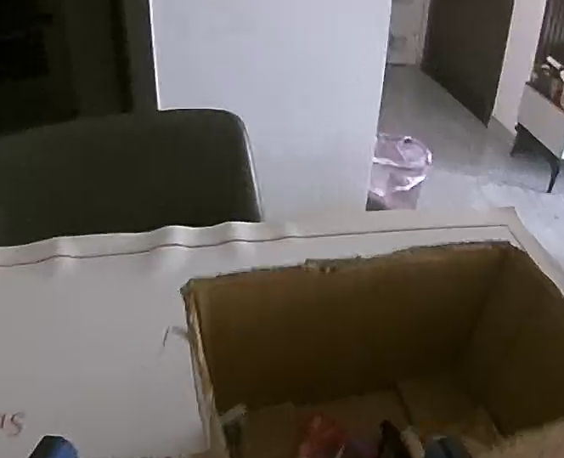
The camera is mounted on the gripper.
Along the camera's viewing axis, the open brown cardboard box at 392,373 is 40.0 cm out.
Along the camera's viewing axis, pixel 350,130 is 144.7 cm out.
Along the camera's viewing axis, pixel 113,189 is 59.3 cm out.
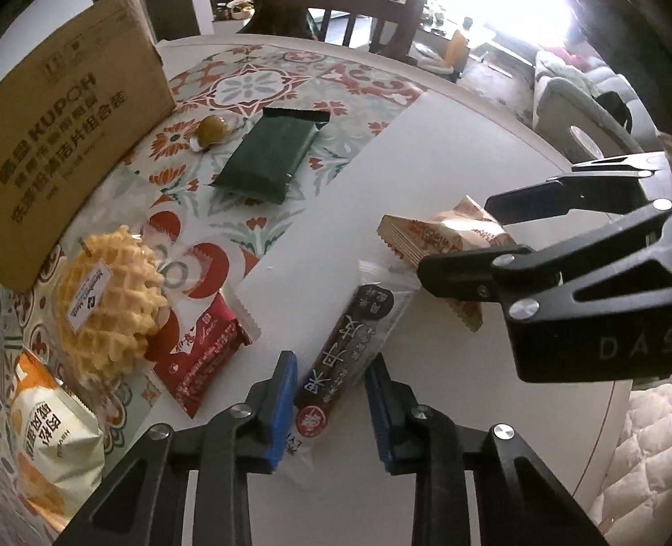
Along the camera's viewing axis, the waffle pack at 109,300 is 10.6 cm out.
Along the camera's viewing axis, the long dark snack bar at 354,345 is 11.3 cm out.
Along the camera's viewing axis, pixel 268,412 is 7.5 cm out.
